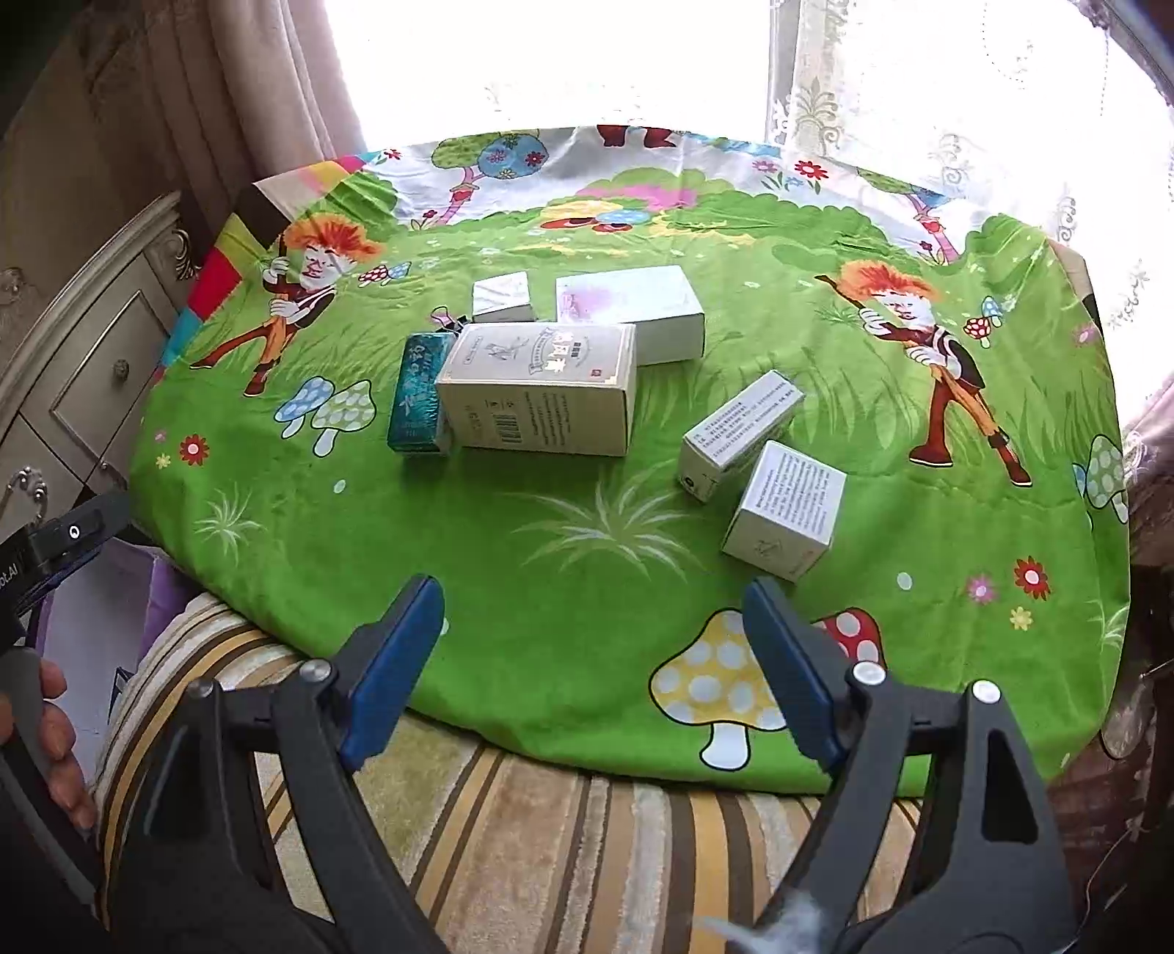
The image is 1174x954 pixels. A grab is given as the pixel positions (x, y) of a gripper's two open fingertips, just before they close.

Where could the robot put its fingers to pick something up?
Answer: [[718, 498], [836, 550]]

